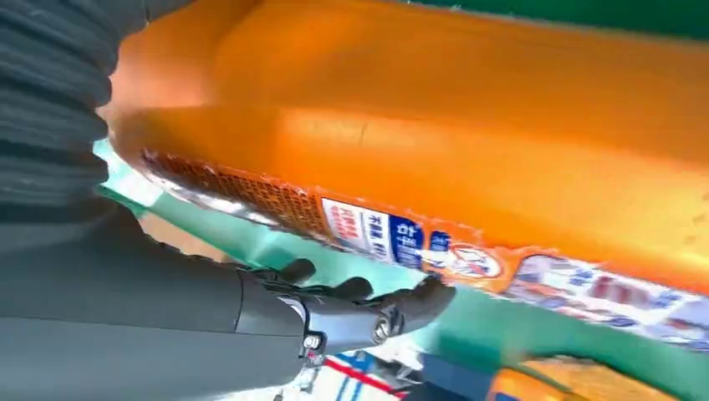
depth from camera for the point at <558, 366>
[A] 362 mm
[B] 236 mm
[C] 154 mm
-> [A] 362 mm
